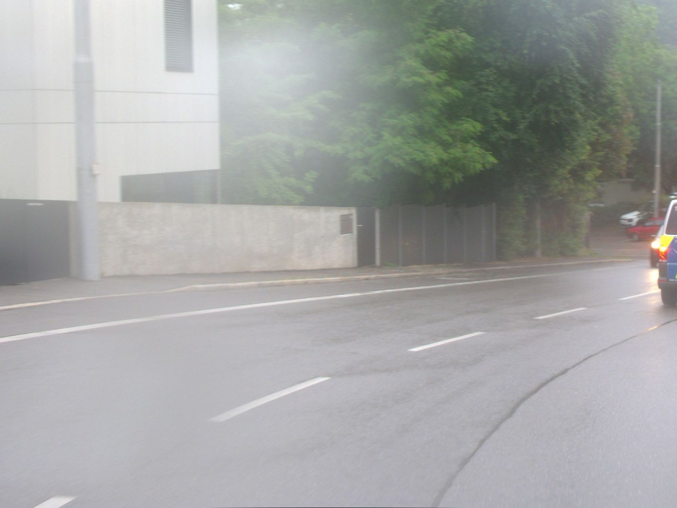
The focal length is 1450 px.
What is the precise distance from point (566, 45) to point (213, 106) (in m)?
11.8

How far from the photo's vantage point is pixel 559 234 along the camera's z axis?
172 feet

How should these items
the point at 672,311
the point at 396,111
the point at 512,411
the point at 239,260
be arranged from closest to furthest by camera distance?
1. the point at 512,411
2. the point at 672,311
3. the point at 239,260
4. the point at 396,111

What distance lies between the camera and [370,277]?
31.9m

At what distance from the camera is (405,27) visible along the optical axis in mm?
38129

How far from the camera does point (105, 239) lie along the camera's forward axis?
963 inches

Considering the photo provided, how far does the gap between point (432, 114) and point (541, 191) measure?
11.9 m

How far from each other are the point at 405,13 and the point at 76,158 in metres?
13.4

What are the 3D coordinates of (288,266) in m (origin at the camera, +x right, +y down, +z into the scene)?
(-1.10, 0.27, 31.84)

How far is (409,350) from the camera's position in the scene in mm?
16612

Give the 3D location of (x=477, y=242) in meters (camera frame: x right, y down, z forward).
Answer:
(4.24, -0.33, 44.07)

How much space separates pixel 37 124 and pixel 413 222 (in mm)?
14810

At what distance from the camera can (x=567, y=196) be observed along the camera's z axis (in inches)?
1940

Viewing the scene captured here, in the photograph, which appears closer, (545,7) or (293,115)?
(293,115)

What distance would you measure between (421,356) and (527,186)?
93.1 ft

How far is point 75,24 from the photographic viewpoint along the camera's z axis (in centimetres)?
2707

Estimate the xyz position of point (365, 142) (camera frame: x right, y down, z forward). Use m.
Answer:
(0.70, -2.84, 37.28)

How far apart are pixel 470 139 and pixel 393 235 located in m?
3.29

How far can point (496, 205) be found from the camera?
45882mm

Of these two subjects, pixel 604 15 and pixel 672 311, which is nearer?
pixel 672 311

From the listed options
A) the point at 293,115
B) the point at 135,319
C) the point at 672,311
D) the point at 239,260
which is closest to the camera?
the point at 135,319

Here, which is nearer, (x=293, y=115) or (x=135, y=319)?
(x=135, y=319)

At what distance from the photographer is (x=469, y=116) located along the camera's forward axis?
3943 centimetres
